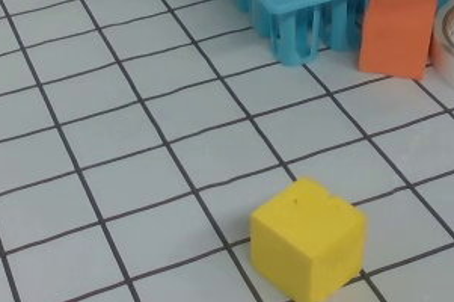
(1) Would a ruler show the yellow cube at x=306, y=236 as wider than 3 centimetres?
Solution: Yes.
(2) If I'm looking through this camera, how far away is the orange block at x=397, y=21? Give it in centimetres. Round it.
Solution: 50
